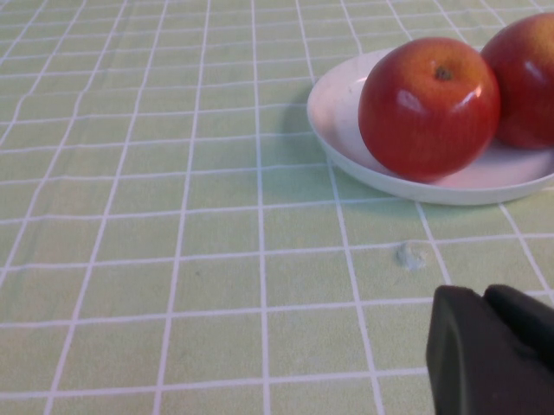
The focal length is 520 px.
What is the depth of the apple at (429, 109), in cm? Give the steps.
Physical size ~ 7.7 cm
Opposite edges: (391, 52), (466, 164)
Apparent size = sqrt((466 - 391)**2 + (164 - 52)**2) = 135 px
Distance from the camera = focal length * physical size / apparent size = 520 * 7.7 / 135 = 29.7 cm
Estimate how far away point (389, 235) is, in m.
0.301
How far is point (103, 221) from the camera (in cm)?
32.3
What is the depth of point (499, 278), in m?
0.273
